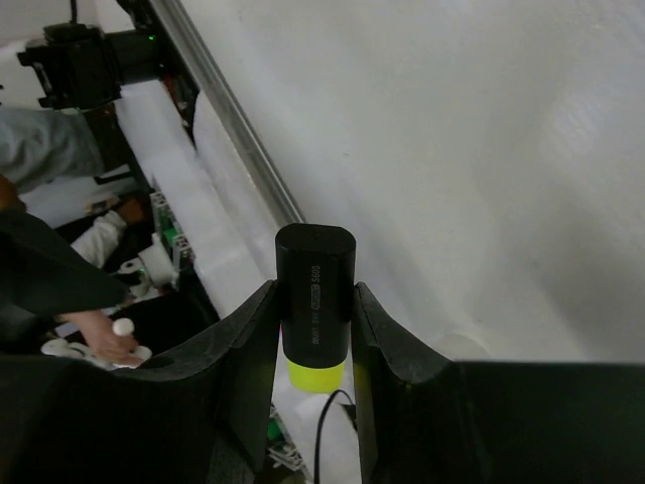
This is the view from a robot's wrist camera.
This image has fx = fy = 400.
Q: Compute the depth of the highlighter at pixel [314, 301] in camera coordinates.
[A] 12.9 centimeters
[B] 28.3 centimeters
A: A
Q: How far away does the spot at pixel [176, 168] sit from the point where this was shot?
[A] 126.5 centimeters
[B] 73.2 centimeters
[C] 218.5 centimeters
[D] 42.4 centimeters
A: B
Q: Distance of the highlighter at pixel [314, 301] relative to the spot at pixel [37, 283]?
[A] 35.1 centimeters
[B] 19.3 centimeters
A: B
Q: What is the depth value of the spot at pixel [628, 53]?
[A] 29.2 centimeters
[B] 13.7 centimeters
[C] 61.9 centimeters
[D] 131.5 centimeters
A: B
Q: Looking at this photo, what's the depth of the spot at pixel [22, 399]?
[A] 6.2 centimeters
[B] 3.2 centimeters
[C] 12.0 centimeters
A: B
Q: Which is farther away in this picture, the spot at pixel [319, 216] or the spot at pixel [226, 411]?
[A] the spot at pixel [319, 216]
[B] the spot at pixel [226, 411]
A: A
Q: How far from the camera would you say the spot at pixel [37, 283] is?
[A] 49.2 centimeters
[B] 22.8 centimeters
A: B
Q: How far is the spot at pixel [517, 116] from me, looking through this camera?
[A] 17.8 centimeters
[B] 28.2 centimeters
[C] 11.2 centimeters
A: A
